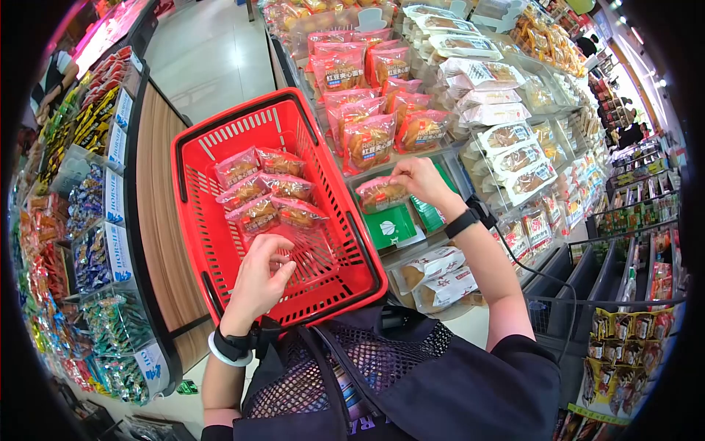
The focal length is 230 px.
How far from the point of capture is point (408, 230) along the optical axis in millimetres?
547

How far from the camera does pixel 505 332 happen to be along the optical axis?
226 mm

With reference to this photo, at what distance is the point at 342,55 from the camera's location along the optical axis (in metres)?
0.44

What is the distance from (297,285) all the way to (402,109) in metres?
0.53

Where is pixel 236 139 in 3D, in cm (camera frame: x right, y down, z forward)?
(-27.8, -18.3, 47.0)

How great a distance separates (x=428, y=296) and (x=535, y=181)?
1.301ft

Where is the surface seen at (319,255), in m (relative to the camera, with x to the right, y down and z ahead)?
(-0.090, 0.109, 0.621)

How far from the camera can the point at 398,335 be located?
309 mm

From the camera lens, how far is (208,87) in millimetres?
1299

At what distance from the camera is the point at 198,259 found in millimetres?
342

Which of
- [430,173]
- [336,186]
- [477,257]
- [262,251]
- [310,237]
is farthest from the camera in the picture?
[310,237]

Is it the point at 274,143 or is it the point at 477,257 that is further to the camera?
the point at 274,143

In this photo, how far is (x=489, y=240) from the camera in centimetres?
30.2

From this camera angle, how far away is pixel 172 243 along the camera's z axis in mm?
730

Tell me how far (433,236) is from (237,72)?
6.039ft

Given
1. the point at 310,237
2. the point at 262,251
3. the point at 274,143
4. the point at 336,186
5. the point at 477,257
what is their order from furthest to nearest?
the point at 310,237 → the point at 274,143 → the point at 336,186 → the point at 477,257 → the point at 262,251

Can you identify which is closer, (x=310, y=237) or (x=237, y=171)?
(x=237, y=171)

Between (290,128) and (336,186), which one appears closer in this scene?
(336,186)

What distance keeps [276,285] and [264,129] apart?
392 mm

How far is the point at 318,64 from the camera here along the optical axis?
0.43 meters

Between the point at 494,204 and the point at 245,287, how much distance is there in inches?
21.26

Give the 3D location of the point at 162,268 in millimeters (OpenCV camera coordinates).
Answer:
(-705, 196, 605)

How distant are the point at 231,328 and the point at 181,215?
253 millimetres
